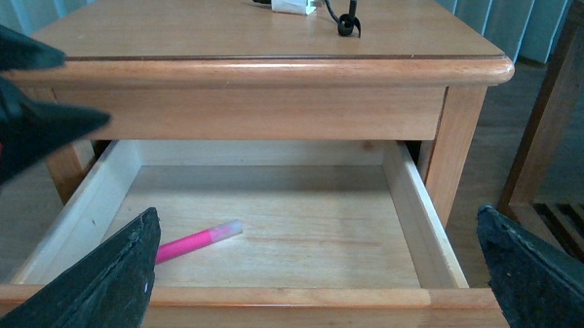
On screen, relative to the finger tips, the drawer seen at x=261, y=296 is lower.
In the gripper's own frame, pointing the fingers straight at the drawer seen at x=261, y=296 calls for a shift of 0.8 inches to the left and 5.7 inches down.
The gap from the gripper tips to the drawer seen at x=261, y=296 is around 6.6 inches.
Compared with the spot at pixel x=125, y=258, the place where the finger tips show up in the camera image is higher.
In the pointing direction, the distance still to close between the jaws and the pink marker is 8.8 inches.
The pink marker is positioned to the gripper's left.
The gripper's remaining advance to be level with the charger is 15.8 inches.
